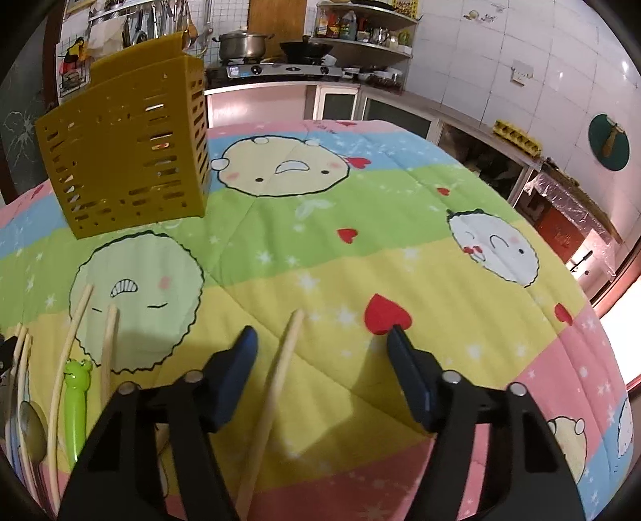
Comparing how far the point at (192, 203) and the point at (319, 360) are from the camera, the farther is the point at (192, 203).
From the look of it, the point at (460, 448) is 4 cm from the camera.
Measured in 3D, the distance from the point at (327, 301) to the point at (453, 112) is 159 cm.
Measured point to point, the point at (170, 350) and the point at (280, 155) are 22 cm apart.
Seen from the camera, the point at (170, 350) lies at a depth of 11 cm.
Seen from the camera, of the point at (280, 155) and the point at (453, 112) the further one is the point at (453, 112).
The point at (327, 301) appears at a camera distance of 14 cm.
